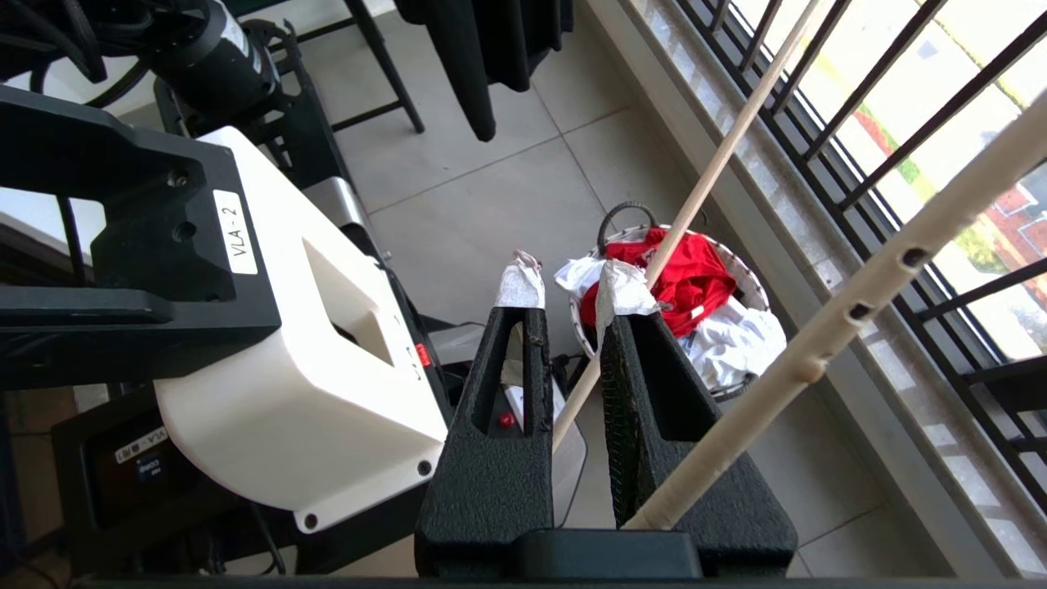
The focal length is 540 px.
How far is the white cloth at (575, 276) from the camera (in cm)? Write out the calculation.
True size ≈ 8.4 cm
Endpoints: (565, 289), (593, 258)
Apparent size = sqrt((593 - 565)^2 + (289 - 258)^2) = 42 px
Distance = focal length * true size / apparent size = 540 * 8.4 / 42 = 108.0 cm
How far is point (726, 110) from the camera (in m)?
1.195
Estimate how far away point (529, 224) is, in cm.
145.0
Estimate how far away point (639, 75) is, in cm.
145.4
